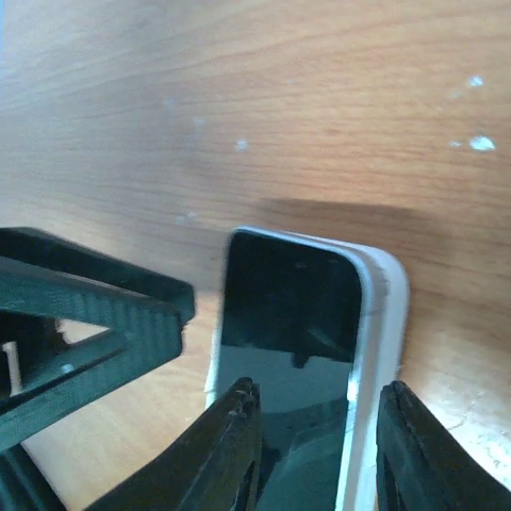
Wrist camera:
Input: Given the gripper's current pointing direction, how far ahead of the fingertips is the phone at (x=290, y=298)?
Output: Close to 41mm.
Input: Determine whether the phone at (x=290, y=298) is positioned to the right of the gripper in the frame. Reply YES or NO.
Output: NO
